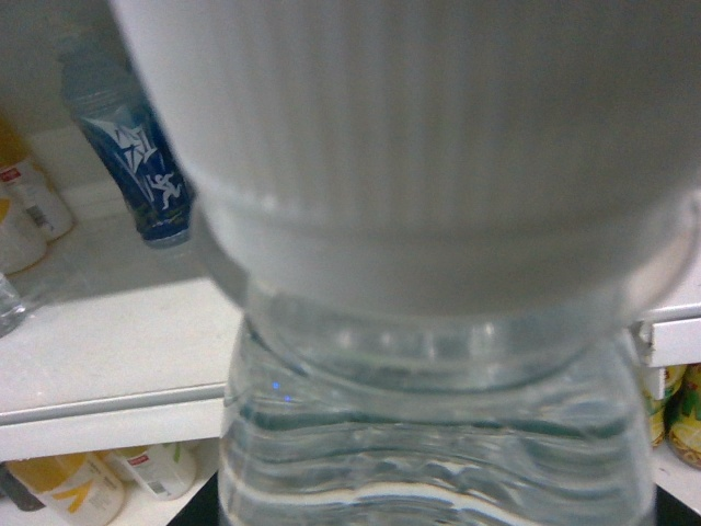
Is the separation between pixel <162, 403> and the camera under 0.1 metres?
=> Nope
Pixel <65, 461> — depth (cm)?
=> 49.0 centimetres
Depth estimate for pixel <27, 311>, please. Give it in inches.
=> 17.1 inches
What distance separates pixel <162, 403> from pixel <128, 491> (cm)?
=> 37.1 centimetres
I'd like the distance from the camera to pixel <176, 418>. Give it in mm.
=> 303 millimetres
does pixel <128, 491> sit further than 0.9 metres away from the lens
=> Nope
